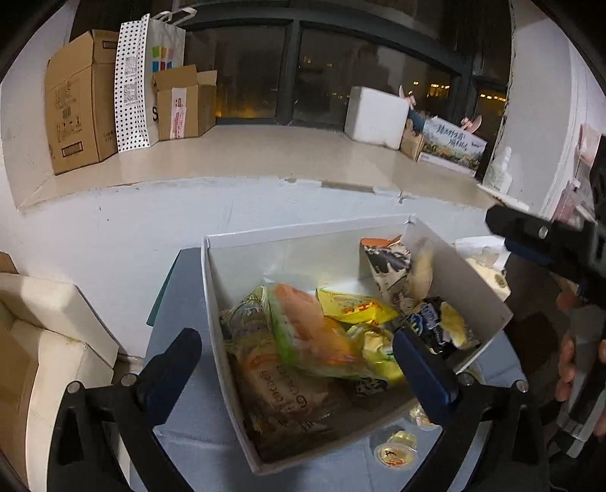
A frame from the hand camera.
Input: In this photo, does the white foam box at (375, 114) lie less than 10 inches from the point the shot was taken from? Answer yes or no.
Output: No.
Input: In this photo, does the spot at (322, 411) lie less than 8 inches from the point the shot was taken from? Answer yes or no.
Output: Yes.
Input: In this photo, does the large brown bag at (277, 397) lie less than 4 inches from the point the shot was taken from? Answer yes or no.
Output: No.
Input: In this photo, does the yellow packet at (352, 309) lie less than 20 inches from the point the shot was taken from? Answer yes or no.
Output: Yes.
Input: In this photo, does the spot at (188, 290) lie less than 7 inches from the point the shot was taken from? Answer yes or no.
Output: No.
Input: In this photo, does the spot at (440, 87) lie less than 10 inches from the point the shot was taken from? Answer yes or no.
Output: No.
